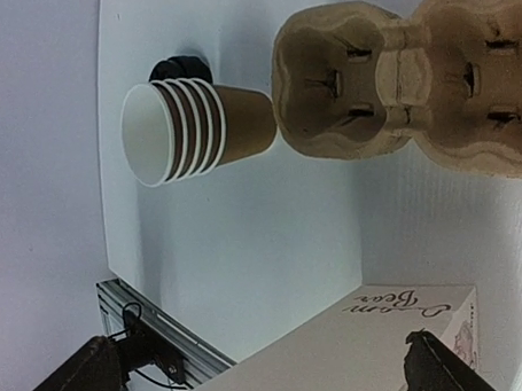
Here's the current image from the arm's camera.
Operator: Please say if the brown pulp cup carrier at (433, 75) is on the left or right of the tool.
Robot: Right, no doubt.
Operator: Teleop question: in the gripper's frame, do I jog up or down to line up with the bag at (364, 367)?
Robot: To aim directly at the bag at (364, 367), the end effector must shift, in its own frame, down.
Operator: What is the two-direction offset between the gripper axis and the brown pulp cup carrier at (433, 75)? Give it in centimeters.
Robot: The gripper should go 9.8 centimeters to the right and 4.1 centimeters up.
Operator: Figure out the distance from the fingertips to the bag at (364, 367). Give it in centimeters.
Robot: 11.0 centimeters from the fingertips.
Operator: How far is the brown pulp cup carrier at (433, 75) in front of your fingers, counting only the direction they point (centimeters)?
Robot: About 14.4 centimeters, forward only.
